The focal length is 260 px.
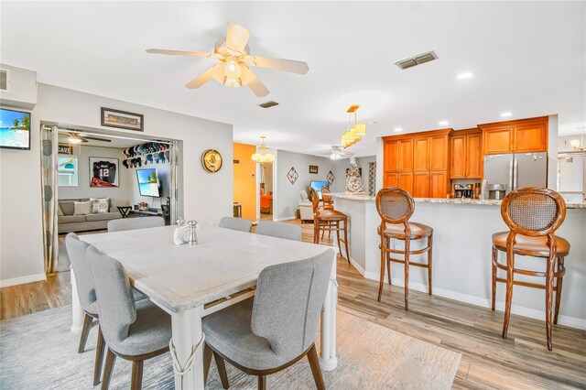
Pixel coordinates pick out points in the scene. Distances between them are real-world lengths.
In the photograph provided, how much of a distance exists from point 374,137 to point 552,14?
472 cm

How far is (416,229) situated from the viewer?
2.66m

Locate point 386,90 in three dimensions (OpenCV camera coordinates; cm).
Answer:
(120, -134, 333)

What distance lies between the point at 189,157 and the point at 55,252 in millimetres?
2238

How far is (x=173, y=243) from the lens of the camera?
1819 millimetres

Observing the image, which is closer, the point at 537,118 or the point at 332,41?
the point at 332,41

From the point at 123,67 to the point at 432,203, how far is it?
3.56m

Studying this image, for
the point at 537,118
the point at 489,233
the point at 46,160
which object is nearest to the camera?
the point at 489,233

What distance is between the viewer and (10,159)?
9.78 feet

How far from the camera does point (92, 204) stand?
22.9 ft

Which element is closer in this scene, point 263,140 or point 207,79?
point 207,79

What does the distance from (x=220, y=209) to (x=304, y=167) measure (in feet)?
17.9

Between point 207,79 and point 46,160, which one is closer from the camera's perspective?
point 207,79

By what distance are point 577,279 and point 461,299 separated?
88 cm

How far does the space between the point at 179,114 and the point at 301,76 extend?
253 centimetres

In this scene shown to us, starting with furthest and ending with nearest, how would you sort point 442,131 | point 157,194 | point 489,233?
point 157,194, point 442,131, point 489,233

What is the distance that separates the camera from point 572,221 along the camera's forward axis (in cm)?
220

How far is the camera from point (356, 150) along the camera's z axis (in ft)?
31.3

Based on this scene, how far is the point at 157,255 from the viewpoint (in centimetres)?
150

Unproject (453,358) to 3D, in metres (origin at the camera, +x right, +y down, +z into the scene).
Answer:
(1.09, 1.11, 1.77)

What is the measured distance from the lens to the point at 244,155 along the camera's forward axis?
763 cm

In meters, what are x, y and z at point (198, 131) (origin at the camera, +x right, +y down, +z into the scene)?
(-1.72, -1.15, 4.73)

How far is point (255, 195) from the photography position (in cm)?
805
